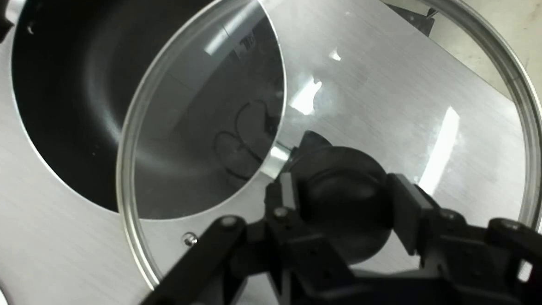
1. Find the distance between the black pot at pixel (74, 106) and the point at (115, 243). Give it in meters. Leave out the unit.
0.181
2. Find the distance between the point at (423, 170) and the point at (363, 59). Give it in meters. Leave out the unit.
0.147
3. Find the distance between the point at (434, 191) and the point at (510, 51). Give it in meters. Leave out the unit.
0.242
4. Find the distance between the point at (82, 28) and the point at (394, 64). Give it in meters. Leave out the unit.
0.334
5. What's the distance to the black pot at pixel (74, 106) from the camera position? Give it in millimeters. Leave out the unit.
376
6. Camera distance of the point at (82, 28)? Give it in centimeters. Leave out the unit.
36.2
